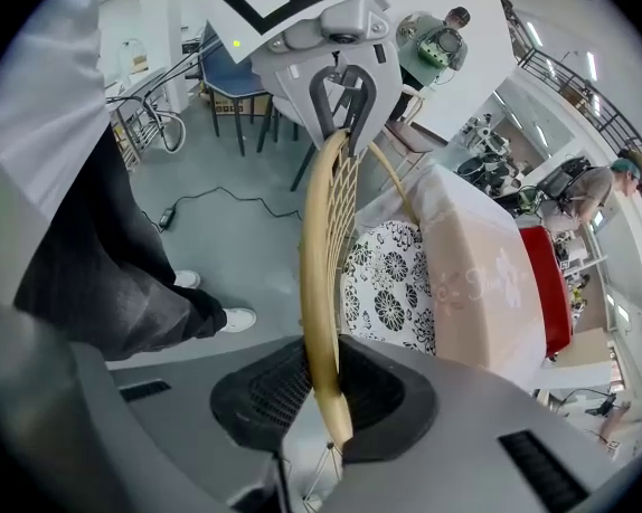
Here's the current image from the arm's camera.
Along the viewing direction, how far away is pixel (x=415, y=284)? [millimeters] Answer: Close to 440 millimeters.
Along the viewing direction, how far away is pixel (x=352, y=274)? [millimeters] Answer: Close to 370 millimeters.
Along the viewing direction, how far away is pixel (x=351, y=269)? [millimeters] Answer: Close to 370 millimeters.
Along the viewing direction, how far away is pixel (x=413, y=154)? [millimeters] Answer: Close to 951 millimeters.
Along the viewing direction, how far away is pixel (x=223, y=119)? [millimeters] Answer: Close to 1096 millimeters.
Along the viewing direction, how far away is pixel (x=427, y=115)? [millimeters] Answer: Close to 1893 millimeters.
